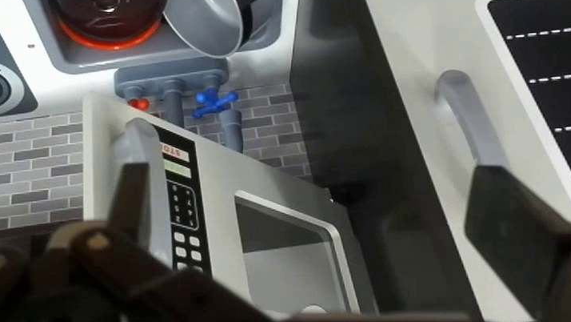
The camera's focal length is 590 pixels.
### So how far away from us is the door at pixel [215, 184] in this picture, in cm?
Approximately 39.6 cm.

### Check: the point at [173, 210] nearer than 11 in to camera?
No

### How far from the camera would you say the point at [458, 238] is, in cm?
It's roughly 35.2 cm from the lens.

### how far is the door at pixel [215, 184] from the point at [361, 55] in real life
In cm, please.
Roughly 14.3 cm.

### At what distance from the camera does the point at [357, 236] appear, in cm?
Close to 50.8 cm.

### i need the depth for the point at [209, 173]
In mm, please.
About 395 mm.

